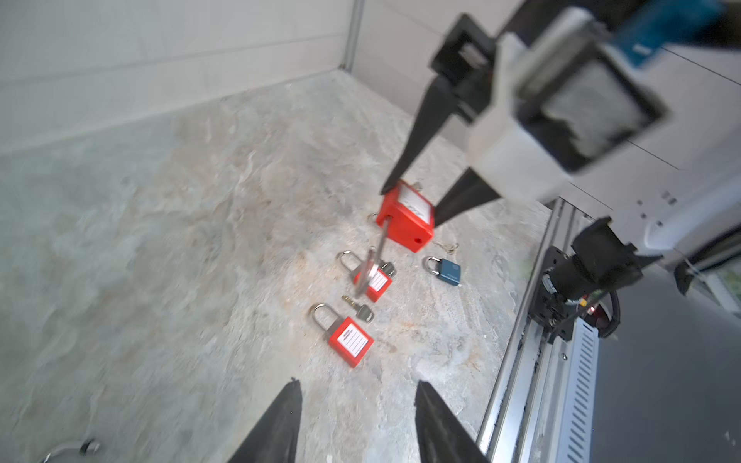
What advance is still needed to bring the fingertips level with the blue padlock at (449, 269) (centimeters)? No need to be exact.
That'd be 31 cm.
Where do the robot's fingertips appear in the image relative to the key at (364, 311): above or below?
The robot's fingertips appear below the key at (364, 311) in the image.
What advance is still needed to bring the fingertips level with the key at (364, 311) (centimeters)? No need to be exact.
That'd be 23 cm.
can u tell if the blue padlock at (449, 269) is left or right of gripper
That's right.
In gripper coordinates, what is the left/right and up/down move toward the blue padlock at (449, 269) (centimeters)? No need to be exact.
Shift 16 cm to the right and 14 cm down.
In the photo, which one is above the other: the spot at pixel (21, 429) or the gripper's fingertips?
In the photo, the gripper's fingertips are above the spot at pixel (21, 429).
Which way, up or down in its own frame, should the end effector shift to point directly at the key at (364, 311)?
To aim directly at the key at (364, 311), the end effector must shift, in its own frame, down.
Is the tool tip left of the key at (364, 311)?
Yes.
